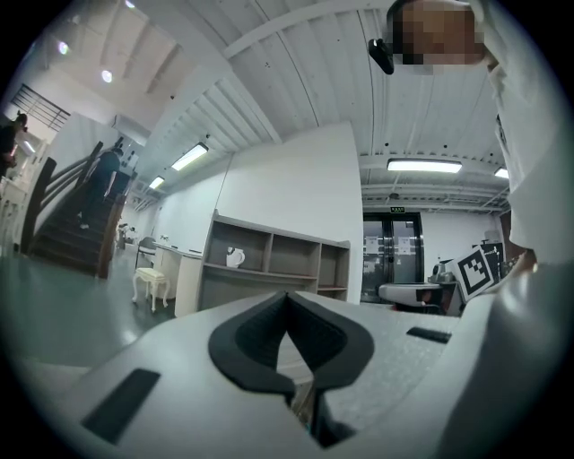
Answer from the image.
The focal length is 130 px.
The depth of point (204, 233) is 2.0 meters.
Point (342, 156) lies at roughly 1.3 meters from the camera.
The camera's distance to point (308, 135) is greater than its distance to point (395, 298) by 1.4 meters.
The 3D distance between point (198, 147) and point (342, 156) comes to 2.0 meters.
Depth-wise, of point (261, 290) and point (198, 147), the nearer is point (261, 290).
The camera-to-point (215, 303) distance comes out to 0.7 meters.
